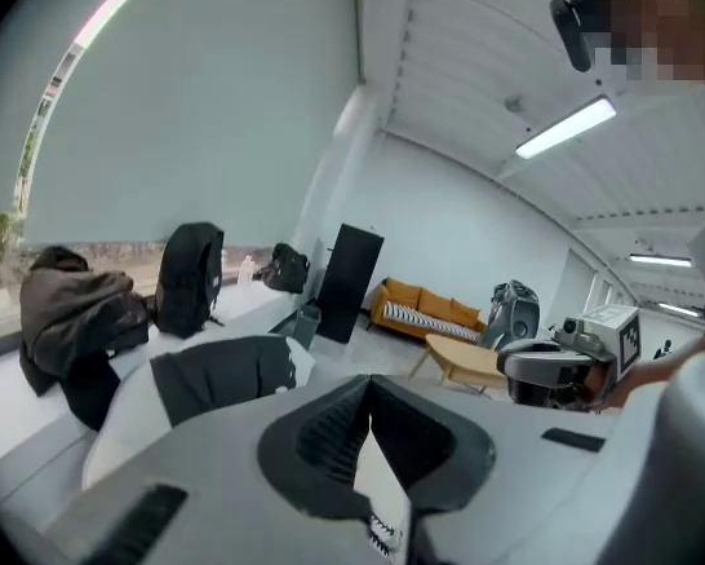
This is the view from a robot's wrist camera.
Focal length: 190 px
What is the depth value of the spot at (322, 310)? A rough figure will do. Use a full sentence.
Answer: The depth of the spot at (322, 310) is 1.9 meters.
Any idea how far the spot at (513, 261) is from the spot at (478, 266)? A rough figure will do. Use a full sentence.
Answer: The direct distance between the spot at (513, 261) and the spot at (478, 266) works out to 0.7 meters.
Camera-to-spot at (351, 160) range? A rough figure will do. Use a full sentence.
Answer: The estimated depth of the spot at (351, 160) from the camera is 1.9 meters.
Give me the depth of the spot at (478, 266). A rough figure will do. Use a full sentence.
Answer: The z-distance from the camera to the spot at (478, 266) is 2.7 meters.
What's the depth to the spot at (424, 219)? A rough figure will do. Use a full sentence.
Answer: The distance from the camera to the spot at (424, 219) is 2.6 meters.
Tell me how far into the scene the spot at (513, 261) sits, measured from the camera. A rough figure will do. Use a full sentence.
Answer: The distance between the camera and the spot at (513, 261) comes out to 2.6 meters.
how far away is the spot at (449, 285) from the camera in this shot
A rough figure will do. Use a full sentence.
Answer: Judging by eye, the spot at (449, 285) is 2.7 meters from the camera.
